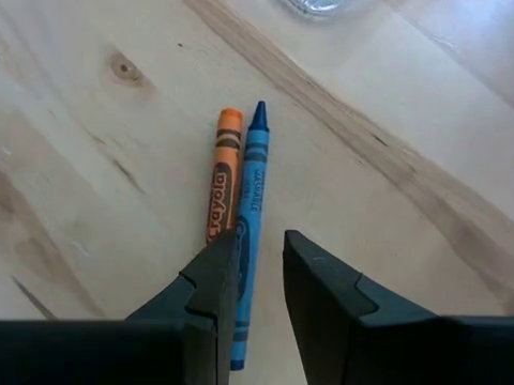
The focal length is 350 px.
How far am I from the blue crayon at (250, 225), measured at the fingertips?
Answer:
1.3 centimetres
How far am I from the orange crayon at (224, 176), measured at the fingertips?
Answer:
3.0 centimetres
